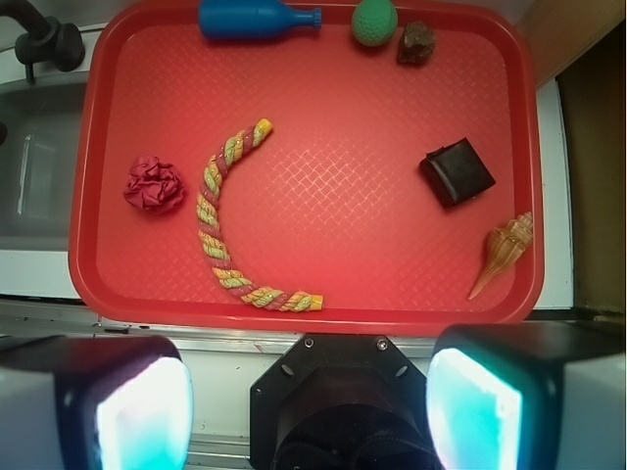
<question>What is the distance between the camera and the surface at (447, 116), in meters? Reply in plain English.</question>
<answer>The z-distance from the camera to the surface at (447, 116) is 0.292 meters.</answer>
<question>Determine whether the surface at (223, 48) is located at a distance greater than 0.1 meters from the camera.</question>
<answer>Yep.</answer>
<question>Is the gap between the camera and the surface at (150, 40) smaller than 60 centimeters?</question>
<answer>Yep.</answer>
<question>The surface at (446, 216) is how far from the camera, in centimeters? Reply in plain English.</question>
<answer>The surface at (446, 216) lies at roughly 28.3 centimeters from the camera.</answer>
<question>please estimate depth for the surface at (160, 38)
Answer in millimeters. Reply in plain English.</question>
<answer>The range from the camera to the surface at (160, 38) is 299 millimeters.</answer>
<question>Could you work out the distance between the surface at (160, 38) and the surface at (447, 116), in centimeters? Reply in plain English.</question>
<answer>The surface at (160, 38) and the surface at (447, 116) are 28.3 centimeters apart.</answer>
